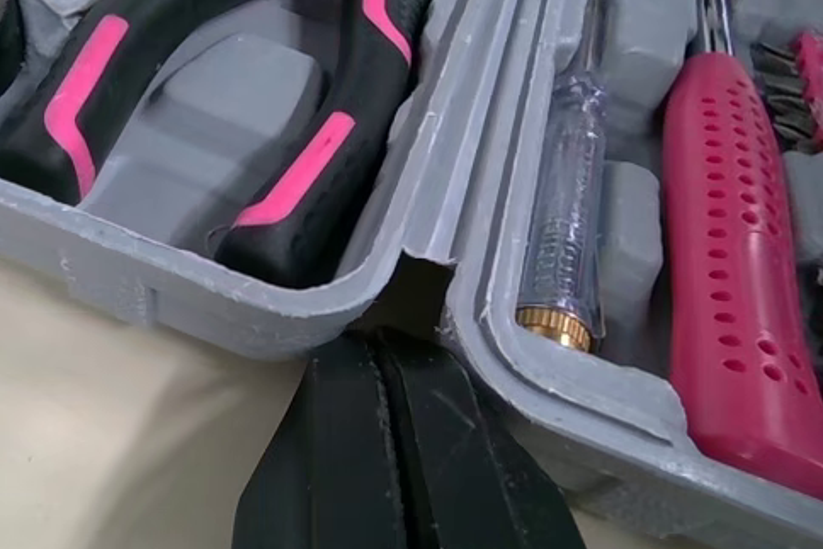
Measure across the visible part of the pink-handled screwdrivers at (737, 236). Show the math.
True span ≈ 2.1 cm
Edge pixels: (668, 251), (791, 225)
Span in pixels = √((791 − 668)² + (251 − 225)²) = 126 px
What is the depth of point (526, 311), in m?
0.092
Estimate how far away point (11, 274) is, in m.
0.095
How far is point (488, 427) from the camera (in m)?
0.073
